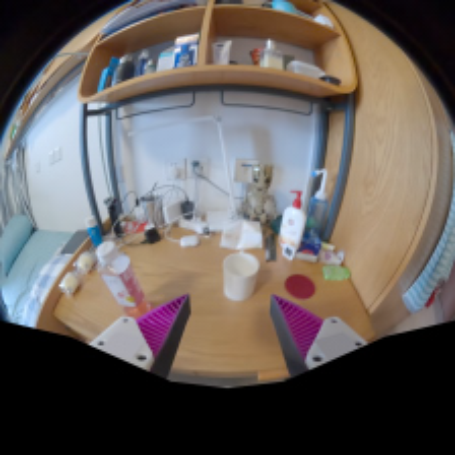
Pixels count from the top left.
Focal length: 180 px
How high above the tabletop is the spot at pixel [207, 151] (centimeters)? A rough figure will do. Approximately 26 centimeters
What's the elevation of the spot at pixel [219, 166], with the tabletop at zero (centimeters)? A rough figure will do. Approximately 20 centimeters
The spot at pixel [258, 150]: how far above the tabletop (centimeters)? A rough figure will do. Approximately 27 centimeters
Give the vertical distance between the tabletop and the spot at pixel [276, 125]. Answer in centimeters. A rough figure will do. Approximately 37 centimeters
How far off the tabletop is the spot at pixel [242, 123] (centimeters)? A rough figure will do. Approximately 37 centimeters
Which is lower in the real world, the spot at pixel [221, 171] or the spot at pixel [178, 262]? The spot at pixel [178, 262]
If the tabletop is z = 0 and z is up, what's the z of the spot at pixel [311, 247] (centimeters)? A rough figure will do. Approximately 2 centimeters
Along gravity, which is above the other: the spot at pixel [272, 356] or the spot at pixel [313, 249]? The spot at pixel [313, 249]
